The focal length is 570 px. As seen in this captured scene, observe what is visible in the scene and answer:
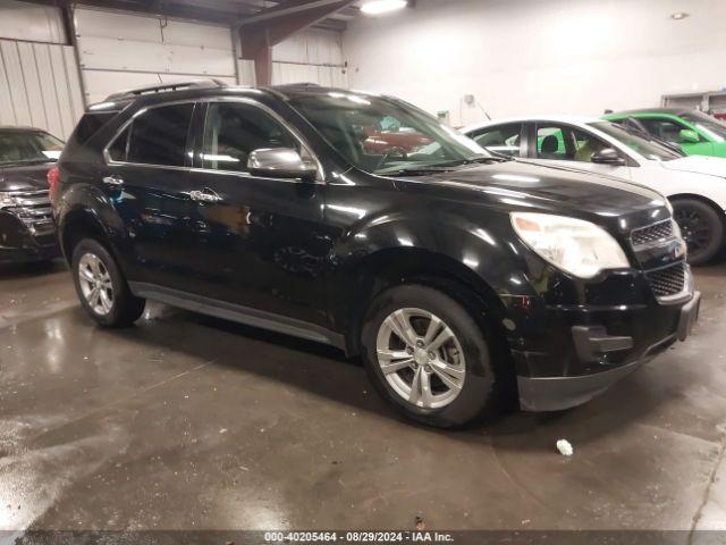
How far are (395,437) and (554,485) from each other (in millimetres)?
720

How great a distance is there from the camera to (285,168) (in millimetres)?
2732

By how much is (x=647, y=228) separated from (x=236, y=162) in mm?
2104

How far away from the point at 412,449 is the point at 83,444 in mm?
1562

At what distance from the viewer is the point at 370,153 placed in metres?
2.95

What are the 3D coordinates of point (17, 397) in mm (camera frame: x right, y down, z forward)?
(-1974, 716, 3234)

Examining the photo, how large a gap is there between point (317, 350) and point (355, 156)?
1.37 meters

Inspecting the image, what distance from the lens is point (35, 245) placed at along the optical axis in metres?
5.90

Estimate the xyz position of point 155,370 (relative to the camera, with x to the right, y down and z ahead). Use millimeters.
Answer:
(-1278, 606, 3494)

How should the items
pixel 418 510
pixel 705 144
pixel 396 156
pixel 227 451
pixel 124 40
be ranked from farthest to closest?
pixel 124 40 → pixel 705 144 → pixel 396 156 → pixel 227 451 → pixel 418 510

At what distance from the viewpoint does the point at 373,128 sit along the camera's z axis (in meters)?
3.24

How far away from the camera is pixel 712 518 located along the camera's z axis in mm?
2016

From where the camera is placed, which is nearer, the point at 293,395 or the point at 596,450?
the point at 596,450

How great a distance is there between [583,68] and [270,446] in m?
12.2

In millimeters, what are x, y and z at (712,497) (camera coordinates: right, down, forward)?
(1311, 843, 2119)

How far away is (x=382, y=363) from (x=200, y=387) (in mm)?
1176

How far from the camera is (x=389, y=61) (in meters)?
15.5

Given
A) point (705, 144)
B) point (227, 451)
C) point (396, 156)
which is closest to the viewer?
point (227, 451)

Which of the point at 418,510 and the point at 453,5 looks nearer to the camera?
the point at 418,510

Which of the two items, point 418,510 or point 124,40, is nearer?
point 418,510

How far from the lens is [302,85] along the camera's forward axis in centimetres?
346

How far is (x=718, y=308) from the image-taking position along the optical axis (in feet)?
13.7

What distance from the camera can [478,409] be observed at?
247cm
